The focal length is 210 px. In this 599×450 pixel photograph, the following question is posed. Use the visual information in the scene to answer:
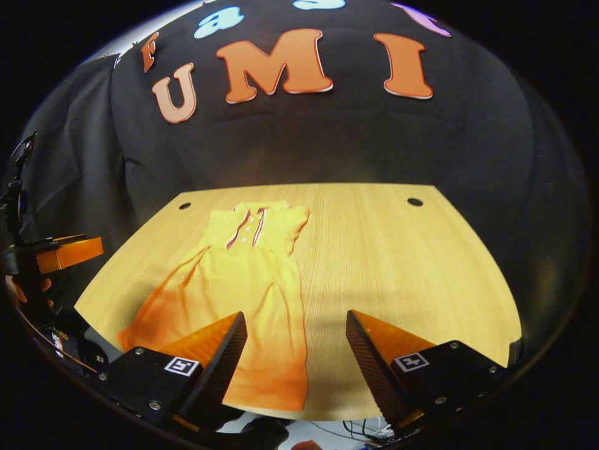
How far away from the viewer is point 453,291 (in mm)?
253

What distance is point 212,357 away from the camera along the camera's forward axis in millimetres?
76

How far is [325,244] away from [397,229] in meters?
0.18

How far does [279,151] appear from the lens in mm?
655

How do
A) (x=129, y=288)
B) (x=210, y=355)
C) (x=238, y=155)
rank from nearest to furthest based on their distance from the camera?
(x=210, y=355), (x=129, y=288), (x=238, y=155)

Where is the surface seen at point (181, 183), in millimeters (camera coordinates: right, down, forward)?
(-551, -227, 814)

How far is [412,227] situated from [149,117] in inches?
42.73

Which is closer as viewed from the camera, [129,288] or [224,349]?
[224,349]

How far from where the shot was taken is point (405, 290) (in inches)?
11.08

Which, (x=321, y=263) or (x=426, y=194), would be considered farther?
(x=426, y=194)

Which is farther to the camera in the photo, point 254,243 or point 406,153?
point 406,153

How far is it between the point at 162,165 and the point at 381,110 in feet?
3.05

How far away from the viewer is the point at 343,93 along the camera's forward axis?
1.541ft

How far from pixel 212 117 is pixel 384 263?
0.74 metres

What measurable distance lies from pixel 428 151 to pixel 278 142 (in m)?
0.52

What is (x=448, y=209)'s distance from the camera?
48.2cm

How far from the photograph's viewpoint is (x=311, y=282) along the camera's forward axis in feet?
1.08

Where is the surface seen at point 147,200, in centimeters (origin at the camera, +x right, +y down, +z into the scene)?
(-78.6, -14.9, 82.1)

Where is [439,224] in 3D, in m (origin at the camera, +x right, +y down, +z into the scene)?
(0.363, -0.006, 0.430)

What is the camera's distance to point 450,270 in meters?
0.29

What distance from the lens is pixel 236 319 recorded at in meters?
0.13

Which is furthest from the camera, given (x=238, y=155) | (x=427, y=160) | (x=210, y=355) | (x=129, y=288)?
(x=238, y=155)

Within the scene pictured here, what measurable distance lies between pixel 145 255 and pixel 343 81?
80.9 centimetres
